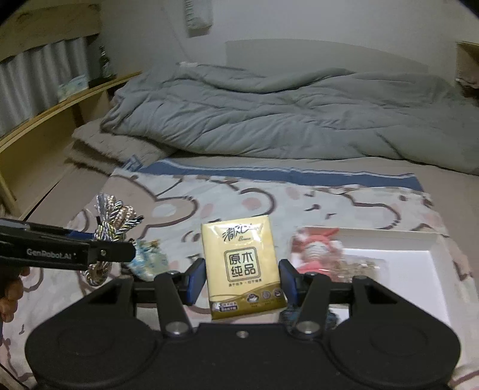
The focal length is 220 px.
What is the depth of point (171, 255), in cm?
41.9
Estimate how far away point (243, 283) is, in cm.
12.6
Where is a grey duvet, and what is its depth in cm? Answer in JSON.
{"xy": [330, 114], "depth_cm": 69.4}
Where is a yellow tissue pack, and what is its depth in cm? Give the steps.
Location: (242, 265)
Edge pixels: (206, 272), (276, 261)
Size in pixels = sqrt((276 - 206)^2 + (272 - 261)^2) = 71 px
Physical size: about 4.3 cm
Depth = focal length * physical size / size in pixels = 220 * 4.3 / 71 = 13.3 cm
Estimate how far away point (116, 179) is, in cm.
60.7
